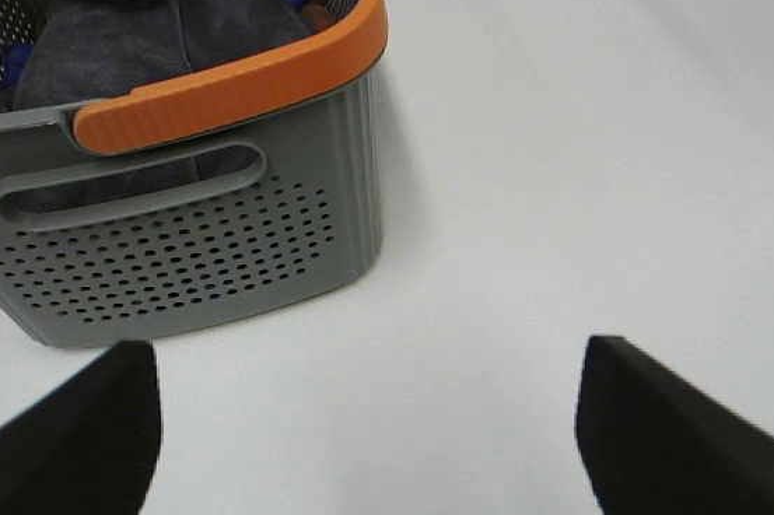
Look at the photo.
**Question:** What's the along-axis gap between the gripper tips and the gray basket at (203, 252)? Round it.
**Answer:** around 23 cm

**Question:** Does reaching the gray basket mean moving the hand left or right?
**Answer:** left

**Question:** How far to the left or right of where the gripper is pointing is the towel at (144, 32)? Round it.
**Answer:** left: 15 cm

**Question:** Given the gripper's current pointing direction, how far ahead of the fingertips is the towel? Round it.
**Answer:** around 40 cm

